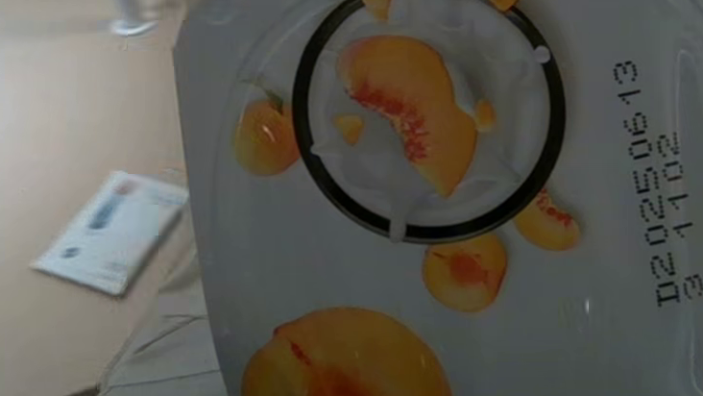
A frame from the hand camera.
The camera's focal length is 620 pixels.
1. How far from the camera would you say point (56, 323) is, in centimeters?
53.1 centimeters
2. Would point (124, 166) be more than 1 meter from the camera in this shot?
no
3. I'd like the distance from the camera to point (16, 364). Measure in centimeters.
51.0 centimeters
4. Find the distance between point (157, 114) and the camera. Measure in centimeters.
69.0 centimeters
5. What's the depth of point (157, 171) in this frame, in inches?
24.9 inches
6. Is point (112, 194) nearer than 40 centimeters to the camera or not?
no
